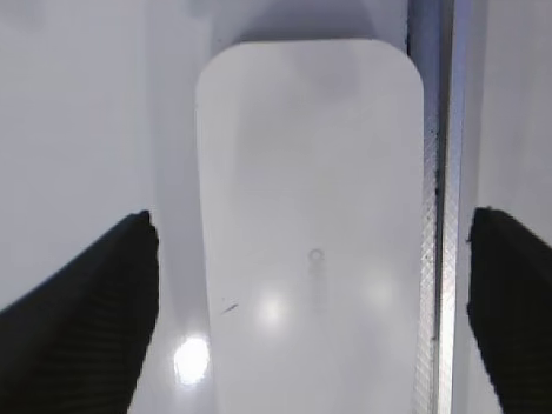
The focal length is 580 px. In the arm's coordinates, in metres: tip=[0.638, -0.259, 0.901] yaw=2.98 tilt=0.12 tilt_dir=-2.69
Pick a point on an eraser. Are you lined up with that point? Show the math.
Eraser: at (310, 137)
Going straight down, the gripper lands at: (294, 159)
Gap right in the picture ≈ 0.005 m
Gap up in the picture ≈ 0.007 m
Picture right, in the arm's axes = (cos(yaw), sin(yaw)) = (cos(2.98), sin(2.98)) = (-0.987, 0.161)
Picture up, in the arm's axes = (-sin(yaw), cos(yaw)) = (-0.161, -0.987)
Move = gap right × picture right + gap up × picture up = 0.005 × (-0.987, 0.161) + 0.007 × (-0.161, -0.987) = (-0.006, -0.006) m
Goal = tip + move = (0.638, -0.259) + (-0.006, -0.006) = (0.632, -0.265) m
Distance to move = √((-0.006)² + (-0.006)²) = 0.008 m
Lined up (within 0.02 m)? 0.008 < 0.02, so yes
